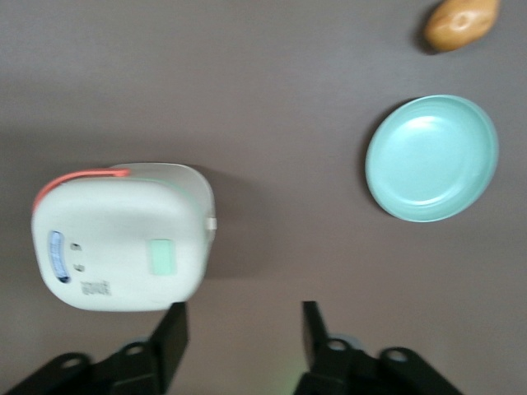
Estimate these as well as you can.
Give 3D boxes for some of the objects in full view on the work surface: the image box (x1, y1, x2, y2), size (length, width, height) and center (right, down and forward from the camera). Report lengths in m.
turquoise plate: [366, 95, 498, 222]; [0.196, 0.196, 0.022]; [0.261, -0.059, 0.497] m

